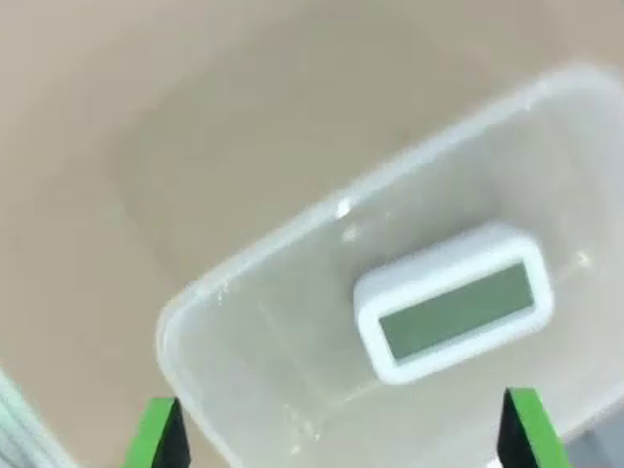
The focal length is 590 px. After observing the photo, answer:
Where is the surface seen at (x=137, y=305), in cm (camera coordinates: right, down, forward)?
(-13.7, 5.6, 45.0)

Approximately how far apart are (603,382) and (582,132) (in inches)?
7.14

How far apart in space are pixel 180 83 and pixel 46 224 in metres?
0.152

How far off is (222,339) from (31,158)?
204 mm

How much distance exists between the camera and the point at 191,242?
1.438ft

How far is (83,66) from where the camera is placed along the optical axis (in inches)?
15.88

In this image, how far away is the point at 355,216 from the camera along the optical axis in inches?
17.17

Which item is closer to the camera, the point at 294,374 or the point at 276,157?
the point at 276,157

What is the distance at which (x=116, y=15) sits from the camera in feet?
1.294

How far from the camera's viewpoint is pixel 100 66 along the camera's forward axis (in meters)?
0.404

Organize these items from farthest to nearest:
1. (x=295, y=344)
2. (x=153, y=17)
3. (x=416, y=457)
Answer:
1. (x=295, y=344)
2. (x=416, y=457)
3. (x=153, y=17)

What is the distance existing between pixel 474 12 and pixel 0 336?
459 mm

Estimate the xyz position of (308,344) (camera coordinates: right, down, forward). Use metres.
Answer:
(-0.003, 0.086, 0.459)

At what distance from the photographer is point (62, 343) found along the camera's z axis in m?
0.458

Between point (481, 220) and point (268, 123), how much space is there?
17.4 centimetres

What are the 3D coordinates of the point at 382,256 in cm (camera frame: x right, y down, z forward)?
(5.2, 1.7, 44.3)

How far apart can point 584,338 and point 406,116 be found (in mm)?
217

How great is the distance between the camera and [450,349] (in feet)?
1.340

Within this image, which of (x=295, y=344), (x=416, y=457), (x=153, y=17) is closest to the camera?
(x=153, y=17)

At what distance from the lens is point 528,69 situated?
1.333 feet

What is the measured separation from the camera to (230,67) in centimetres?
40.6

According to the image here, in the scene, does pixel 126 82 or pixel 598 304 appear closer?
pixel 126 82

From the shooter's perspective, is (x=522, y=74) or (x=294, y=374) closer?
(x=522, y=74)
